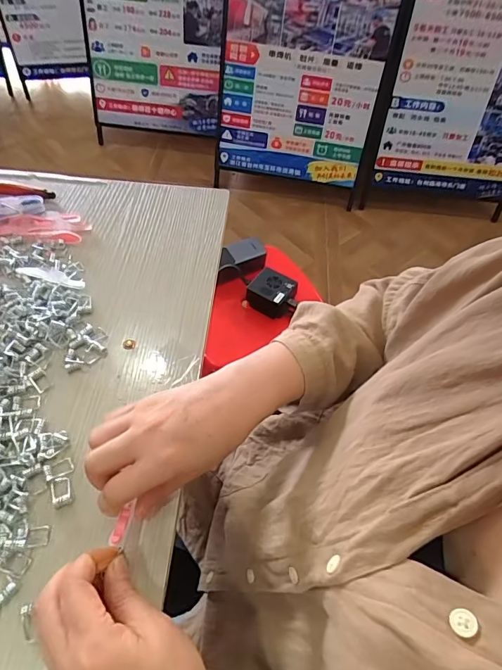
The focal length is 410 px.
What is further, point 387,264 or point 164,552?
point 387,264

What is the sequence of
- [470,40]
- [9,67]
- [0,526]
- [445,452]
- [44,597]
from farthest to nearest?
1. [9,67]
2. [470,40]
3. [0,526]
4. [44,597]
5. [445,452]

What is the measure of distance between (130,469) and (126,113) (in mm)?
1897

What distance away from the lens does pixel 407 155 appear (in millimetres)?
1707

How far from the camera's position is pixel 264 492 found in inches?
16.47

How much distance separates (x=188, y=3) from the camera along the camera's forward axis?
5.385 feet

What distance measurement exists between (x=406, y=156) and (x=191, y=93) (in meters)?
0.94

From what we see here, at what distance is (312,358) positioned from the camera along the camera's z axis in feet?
1.18

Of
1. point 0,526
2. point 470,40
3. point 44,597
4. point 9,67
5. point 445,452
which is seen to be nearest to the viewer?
point 445,452

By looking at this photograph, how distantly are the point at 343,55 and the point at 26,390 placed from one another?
1.69 m

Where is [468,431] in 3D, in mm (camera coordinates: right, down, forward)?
(118, 53, 225)

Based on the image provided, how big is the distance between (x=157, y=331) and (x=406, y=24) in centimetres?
168.8

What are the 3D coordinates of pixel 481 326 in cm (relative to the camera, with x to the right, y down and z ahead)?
(14.0, -0.5, 25.0)

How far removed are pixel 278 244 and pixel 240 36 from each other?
74.6cm

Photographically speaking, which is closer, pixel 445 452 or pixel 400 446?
pixel 445 452

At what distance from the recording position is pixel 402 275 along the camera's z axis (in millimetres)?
409

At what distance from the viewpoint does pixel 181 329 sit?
1.415 feet

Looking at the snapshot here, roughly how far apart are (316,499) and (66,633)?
16.9 cm

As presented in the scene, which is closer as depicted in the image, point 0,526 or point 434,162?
point 0,526

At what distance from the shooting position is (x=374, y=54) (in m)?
1.55

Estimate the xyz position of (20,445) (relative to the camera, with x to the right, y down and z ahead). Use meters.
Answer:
(-0.189, 0.090, 0.340)

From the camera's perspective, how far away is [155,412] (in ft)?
0.98

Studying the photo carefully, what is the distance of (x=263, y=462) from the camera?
0.48 m
